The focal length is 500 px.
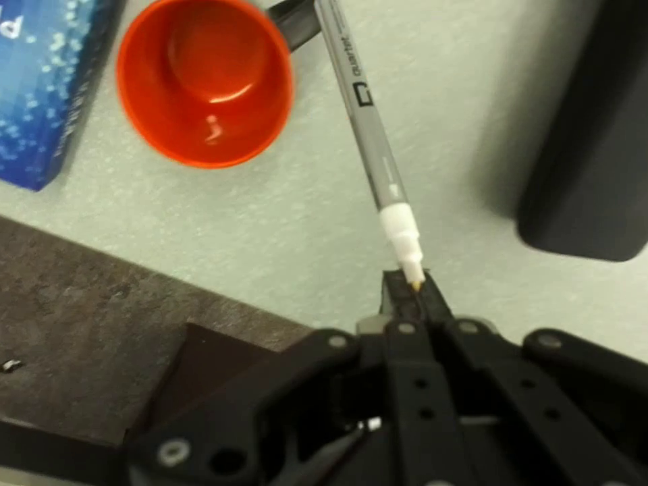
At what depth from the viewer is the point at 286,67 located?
0.821ft

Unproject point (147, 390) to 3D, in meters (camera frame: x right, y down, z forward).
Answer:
(-0.553, 0.462, 1.538)

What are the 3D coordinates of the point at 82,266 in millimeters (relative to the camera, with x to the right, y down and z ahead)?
(-624, 60, 1269)

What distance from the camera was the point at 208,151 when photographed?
284 millimetres

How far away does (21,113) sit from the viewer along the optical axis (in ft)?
0.977

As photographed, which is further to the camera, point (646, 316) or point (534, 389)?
point (646, 316)

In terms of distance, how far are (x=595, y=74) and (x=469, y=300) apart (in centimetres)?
22.0

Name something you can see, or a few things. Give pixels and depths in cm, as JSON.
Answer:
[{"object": "red-lined mug", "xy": [204, 82], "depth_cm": 32.7}, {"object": "pen", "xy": [371, 134], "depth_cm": 17.5}]

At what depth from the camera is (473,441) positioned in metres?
0.091

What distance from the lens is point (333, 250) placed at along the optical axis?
1.379ft

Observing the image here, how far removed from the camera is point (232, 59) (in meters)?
0.321

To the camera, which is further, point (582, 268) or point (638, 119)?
point (582, 268)

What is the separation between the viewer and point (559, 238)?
0.379 meters

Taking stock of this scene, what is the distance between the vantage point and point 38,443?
1.552 meters

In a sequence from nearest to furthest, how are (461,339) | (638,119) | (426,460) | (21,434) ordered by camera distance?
(426,460) < (461,339) < (638,119) < (21,434)

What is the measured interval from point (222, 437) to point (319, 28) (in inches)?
8.82

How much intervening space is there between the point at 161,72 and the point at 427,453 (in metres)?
0.287

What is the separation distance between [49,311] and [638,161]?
4.598 ft
